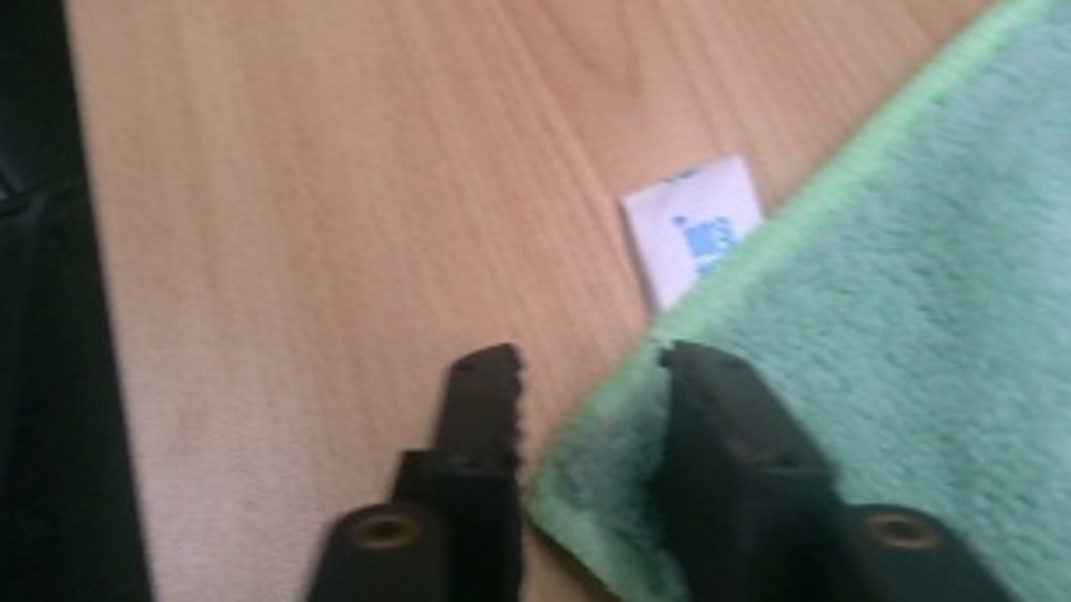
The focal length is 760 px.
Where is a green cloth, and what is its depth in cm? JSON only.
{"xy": [995, 302], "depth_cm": 11.4}
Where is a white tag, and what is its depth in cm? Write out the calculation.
Position in the image: (691, 215)
Edge pixels: (639, 252), (759, 212)
Size in pixels = √((759 − 639)² + (252 − 212)²) = 126 px
True size ≈ 2.2 cm
Depth = focal length × true size / size in pixels = 760 × 2.2 / 126 = 13.3 cm
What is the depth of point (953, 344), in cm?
10.6
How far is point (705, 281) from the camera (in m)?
0.125
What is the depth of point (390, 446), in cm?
12.0
